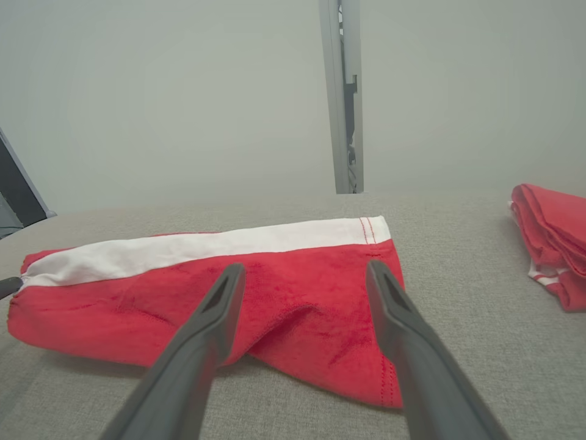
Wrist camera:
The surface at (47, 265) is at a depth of 0.23 meters.
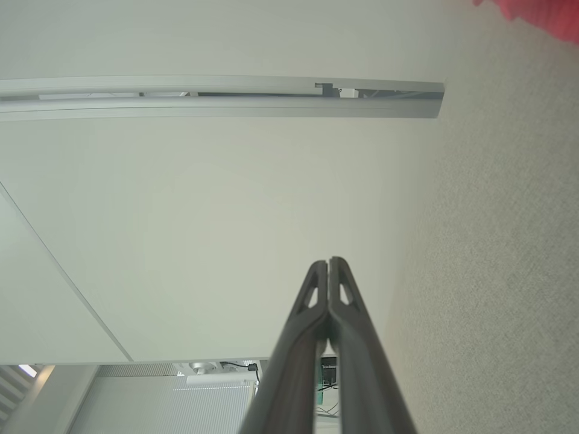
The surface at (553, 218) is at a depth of 0.15 meters.
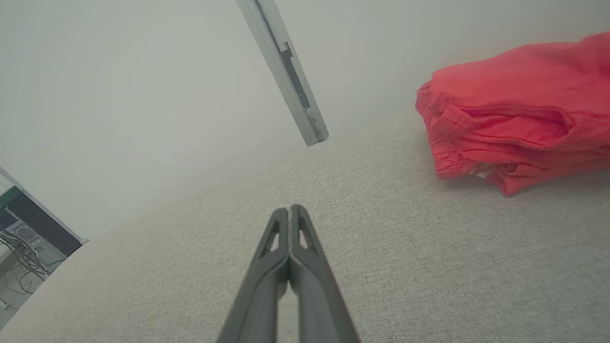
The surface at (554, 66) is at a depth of 0.24 meters.
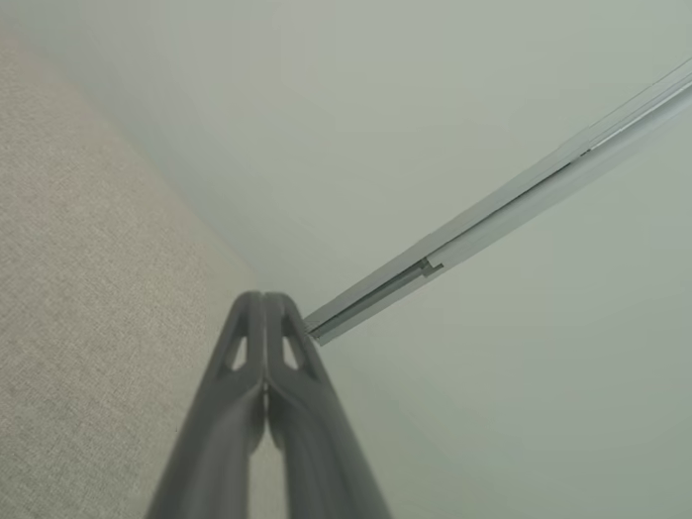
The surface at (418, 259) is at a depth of 0.83 meters.
